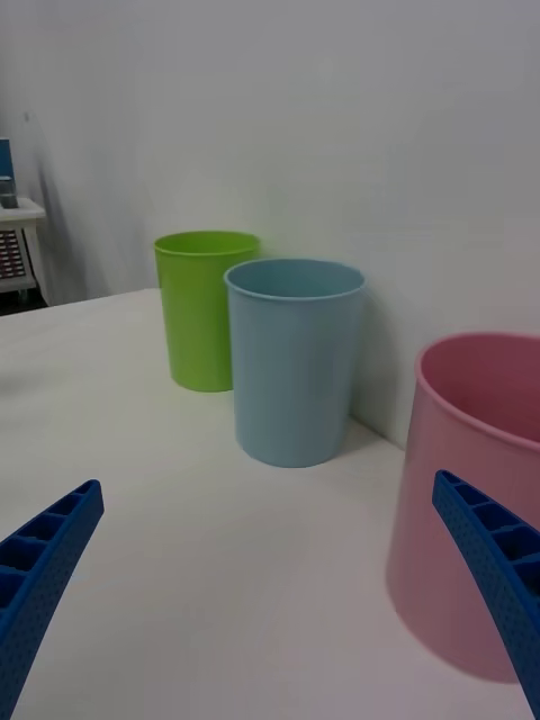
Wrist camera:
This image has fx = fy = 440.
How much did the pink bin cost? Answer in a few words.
Can't tell from the photo.
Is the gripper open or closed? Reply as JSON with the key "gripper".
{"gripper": "open"}
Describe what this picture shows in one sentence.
Three round, open-topped bins in green, light blue and pink stand on a white surface beside a white wall, with two blue gripper fingers in the foreground.
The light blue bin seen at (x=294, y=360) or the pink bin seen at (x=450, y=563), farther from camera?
The light blue bin lies farther out.
